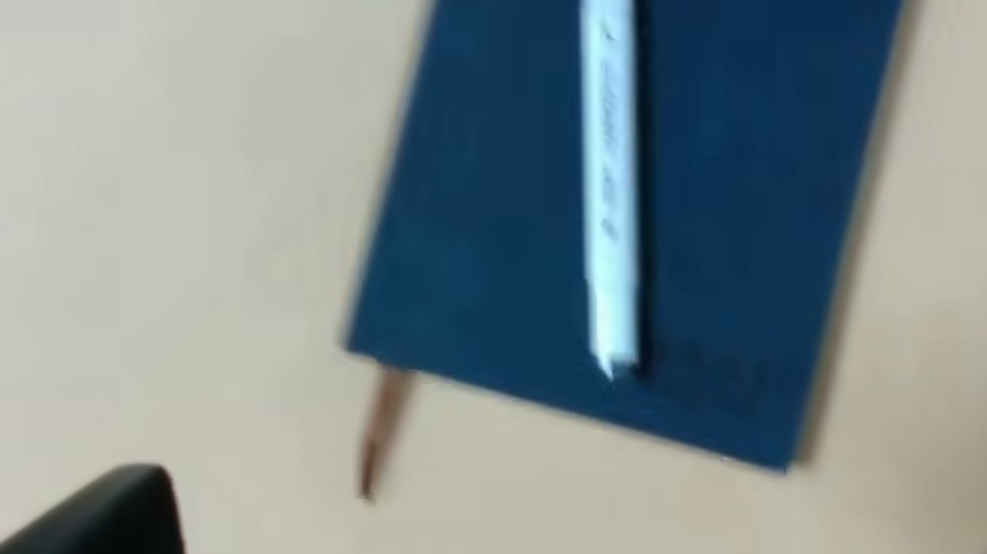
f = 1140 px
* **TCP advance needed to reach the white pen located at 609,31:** 0.248m
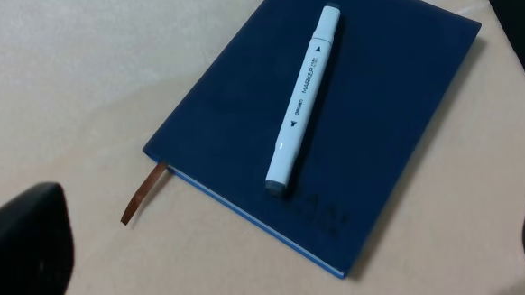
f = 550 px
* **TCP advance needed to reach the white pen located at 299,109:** 0.219m
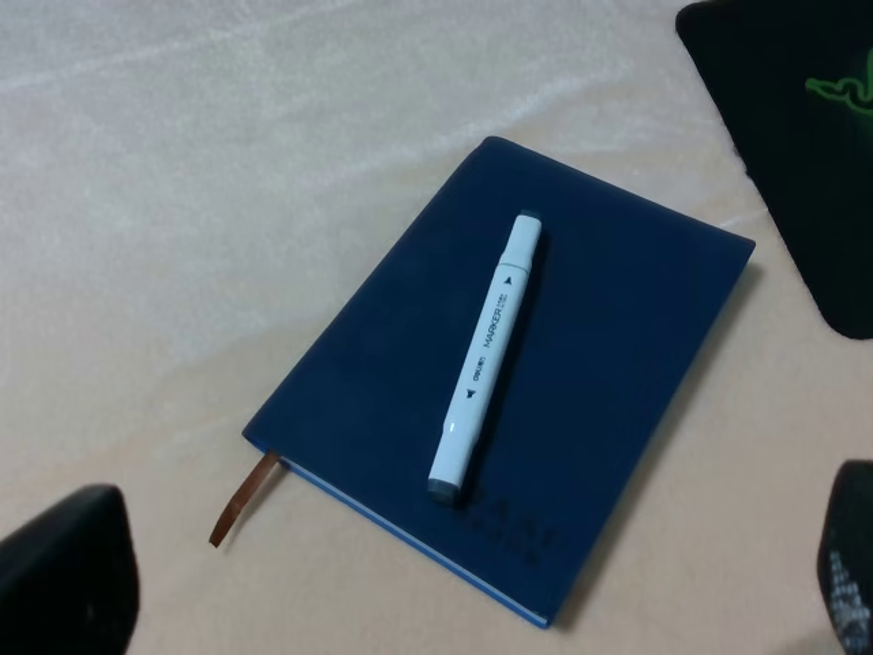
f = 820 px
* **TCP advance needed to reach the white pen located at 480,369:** 0.220m
